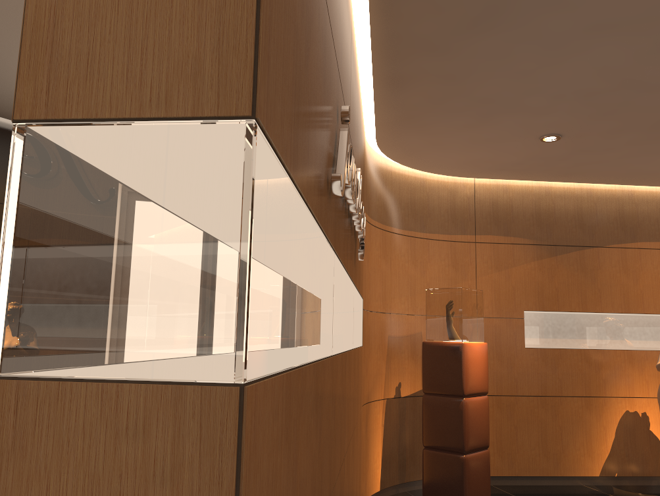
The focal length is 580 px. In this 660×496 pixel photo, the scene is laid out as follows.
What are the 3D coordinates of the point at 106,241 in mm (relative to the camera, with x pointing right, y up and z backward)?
(-343, 10, -898)

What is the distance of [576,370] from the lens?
6423 millimetres

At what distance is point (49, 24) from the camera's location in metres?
0.96

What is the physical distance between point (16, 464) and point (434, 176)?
6.00m

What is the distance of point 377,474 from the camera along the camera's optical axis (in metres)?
5.46

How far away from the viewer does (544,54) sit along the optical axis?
3.68 metres

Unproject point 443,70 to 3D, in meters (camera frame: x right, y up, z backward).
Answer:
(0.77, 1.20, -3.94)

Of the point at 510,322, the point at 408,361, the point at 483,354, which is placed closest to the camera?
the point at 483,354

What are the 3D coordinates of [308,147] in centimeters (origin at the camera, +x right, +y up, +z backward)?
(-6, 26, -149)

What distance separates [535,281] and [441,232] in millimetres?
1201

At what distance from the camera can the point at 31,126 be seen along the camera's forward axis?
94 cm

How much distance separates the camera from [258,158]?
3.07ft

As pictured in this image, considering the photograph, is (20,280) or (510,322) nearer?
(20,280)

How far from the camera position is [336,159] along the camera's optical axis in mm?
2317

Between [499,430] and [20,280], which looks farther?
[499,430]

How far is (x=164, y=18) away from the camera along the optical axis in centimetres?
94

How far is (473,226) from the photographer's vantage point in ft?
21.5

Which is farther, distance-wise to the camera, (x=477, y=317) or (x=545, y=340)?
(x=545, y=340)

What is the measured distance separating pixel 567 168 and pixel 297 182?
18.0 ft

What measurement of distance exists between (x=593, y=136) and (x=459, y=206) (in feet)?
5.76

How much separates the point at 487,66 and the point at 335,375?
2523mm

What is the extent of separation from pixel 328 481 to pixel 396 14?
8.12ft

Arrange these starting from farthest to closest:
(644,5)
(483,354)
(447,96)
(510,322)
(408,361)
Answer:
1. (510,322)
2. (408,361)
3. (483,354)
4. (447,96)
5. (644,5)
